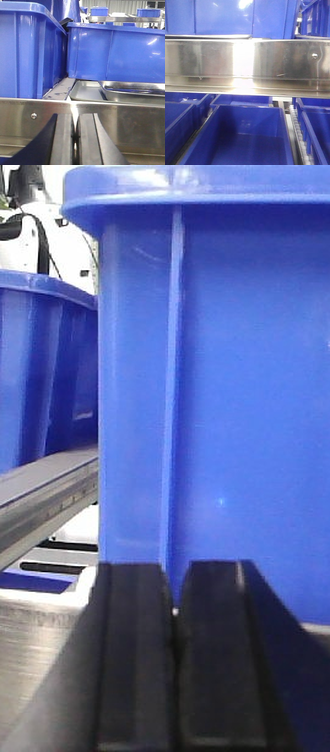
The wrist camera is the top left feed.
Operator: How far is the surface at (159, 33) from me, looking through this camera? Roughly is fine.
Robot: 20 in
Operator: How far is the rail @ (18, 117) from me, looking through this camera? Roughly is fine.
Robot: 11 in
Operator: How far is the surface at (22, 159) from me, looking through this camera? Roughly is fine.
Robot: 3 in
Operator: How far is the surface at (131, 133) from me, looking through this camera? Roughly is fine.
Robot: 11 in
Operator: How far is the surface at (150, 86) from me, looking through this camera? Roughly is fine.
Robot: 19 in
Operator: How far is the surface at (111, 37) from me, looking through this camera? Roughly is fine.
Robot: 20 in
